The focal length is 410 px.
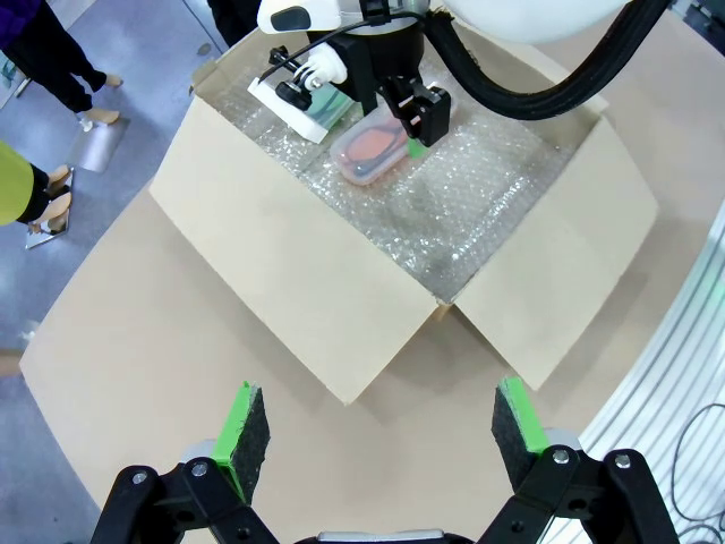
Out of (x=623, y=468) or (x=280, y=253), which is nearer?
(x=623, y=468)

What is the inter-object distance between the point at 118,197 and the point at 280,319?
5.280 feet

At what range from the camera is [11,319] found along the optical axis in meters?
1.546

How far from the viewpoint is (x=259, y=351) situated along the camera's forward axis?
43.1cm

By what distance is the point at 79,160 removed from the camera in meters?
1.652

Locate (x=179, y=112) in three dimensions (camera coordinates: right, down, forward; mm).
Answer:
(-819, -742, 1615)

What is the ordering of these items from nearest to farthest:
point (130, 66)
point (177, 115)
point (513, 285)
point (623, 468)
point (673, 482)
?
point (623, 468) → point (513, 285) → point (673, 482) → point (177, 115) → point (130, 66)

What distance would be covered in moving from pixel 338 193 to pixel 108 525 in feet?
1.337

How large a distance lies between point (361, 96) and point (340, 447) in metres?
0.337

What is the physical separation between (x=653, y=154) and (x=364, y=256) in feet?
1.354

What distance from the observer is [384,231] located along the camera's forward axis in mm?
431

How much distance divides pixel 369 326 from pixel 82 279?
42.3 cm

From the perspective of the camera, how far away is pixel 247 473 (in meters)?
0.111

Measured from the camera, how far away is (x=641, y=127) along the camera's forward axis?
432 mm

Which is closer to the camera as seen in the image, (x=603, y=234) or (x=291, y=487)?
(x=603, y=234)

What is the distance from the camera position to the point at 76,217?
159.5cm

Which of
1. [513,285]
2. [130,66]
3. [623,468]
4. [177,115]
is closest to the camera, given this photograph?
[623,468]

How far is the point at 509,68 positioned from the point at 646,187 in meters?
0.194

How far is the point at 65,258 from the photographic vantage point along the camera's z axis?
1.558 meters

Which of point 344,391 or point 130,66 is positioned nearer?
point 344,391

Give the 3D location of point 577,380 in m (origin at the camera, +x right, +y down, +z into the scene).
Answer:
(0.226, 0.107, 0.383)

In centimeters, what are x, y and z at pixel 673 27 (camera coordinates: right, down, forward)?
(54.4, -43.8, 46.4)

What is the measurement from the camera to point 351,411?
0.406 m
